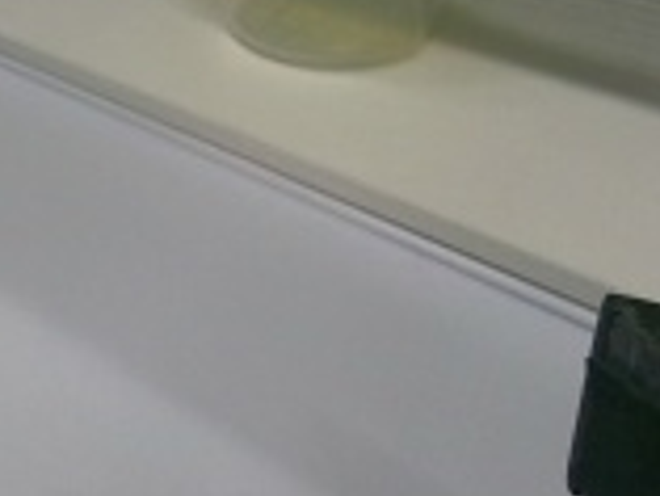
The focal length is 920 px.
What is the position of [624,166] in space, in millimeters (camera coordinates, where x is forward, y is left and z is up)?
(275, -79, 22)

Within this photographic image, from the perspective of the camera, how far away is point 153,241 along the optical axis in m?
0.27

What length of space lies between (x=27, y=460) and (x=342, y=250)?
0.11 m

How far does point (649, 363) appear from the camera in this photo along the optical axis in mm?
89

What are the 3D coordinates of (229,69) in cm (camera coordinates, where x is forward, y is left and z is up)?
(31.2, 3.5, 6.0)

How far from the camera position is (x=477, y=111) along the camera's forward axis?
29.5 centimetres

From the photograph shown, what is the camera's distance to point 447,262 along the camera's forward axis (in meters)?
0.26

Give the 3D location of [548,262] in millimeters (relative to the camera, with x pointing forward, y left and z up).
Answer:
(247, -54, -4)

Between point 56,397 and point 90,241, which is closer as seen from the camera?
point 56,397

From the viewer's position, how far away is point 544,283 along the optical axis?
252 millimetres

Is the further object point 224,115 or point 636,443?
point 224,115

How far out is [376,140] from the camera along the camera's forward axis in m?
0.28

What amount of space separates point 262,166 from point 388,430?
10.3 cm

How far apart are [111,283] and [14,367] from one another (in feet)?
0.13

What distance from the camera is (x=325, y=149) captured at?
28.0cm

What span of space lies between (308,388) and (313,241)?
2.17 inches

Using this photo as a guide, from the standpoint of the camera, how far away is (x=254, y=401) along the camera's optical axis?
225mm

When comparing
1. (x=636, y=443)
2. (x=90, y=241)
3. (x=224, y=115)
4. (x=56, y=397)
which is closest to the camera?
(x=636, y=443)

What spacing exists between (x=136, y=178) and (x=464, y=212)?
0.10m

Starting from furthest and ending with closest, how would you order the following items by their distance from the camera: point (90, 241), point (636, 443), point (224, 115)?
1. point (224, 115)
2. point (90, 241)
3. point (636, 443)

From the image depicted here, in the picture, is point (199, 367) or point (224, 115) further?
point (224, 115)

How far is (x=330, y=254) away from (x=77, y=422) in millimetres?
89

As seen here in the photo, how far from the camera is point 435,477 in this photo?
212 millimetres
